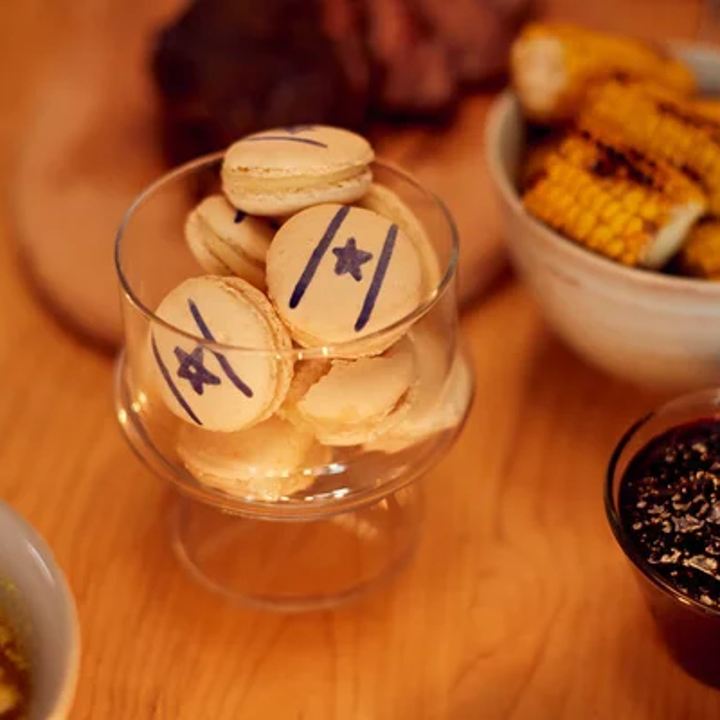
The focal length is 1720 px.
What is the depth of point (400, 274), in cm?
50.8
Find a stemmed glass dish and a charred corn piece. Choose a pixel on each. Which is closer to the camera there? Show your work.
Stemmed glass dish: at (270, 476), depth ≈ 51.5 cm
Charred corn piece: at (582, 65), depth ≈ 61.0 cm
Compare the depths: 51.5 < 61.0
Answer: stemmed glass dish
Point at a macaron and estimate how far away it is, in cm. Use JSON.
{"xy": [342, 276], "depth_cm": 50.1}
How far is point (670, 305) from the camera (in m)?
0.558
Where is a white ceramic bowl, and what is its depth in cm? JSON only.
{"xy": [681, 305], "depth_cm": 55.7}
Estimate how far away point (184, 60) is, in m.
0.684
